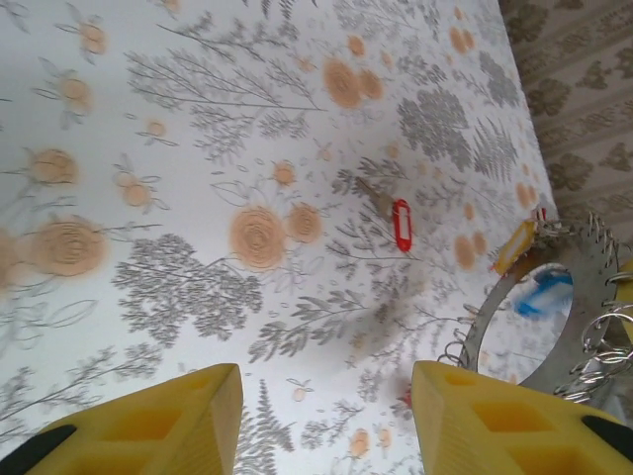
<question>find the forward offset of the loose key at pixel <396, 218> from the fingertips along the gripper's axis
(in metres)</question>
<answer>0.255</answer>
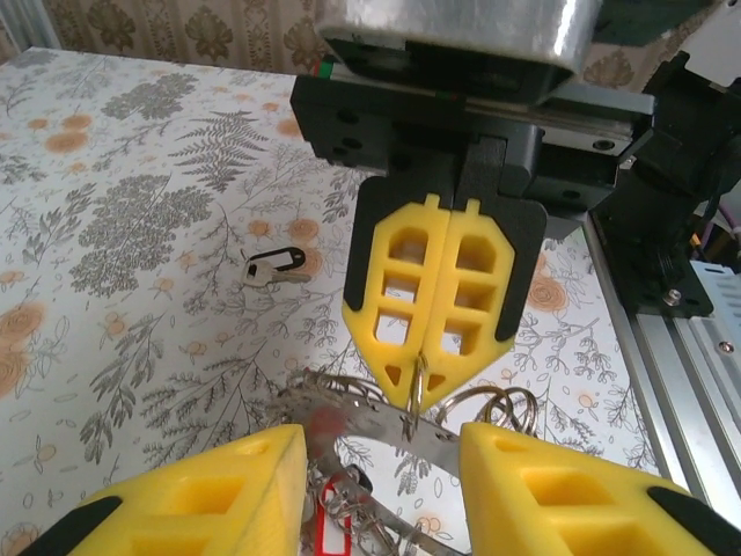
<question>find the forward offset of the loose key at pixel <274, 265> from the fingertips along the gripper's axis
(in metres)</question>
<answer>0.267</answer>
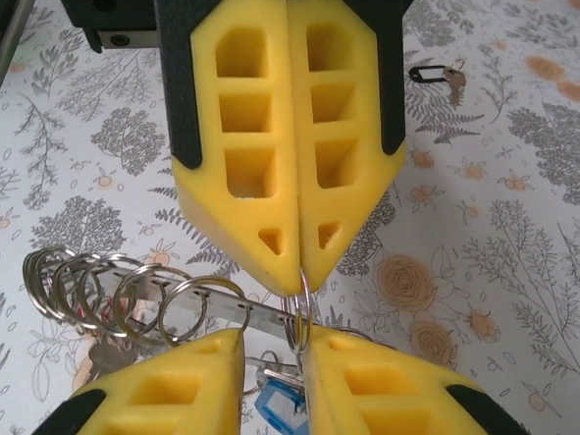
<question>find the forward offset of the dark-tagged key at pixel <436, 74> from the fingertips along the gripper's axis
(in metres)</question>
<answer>0.340</answer>
